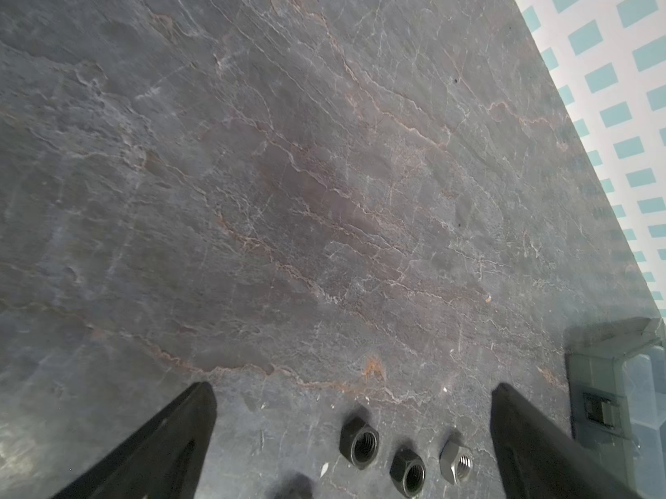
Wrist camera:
Query: To move the silver nut at <456, 461> off the picture by the shortest route, should it be slid left or right?
Result: Right
Query: On which side should I place a label so it stays clear of the silver nut at <456, 461>, right or left?
Result: Left
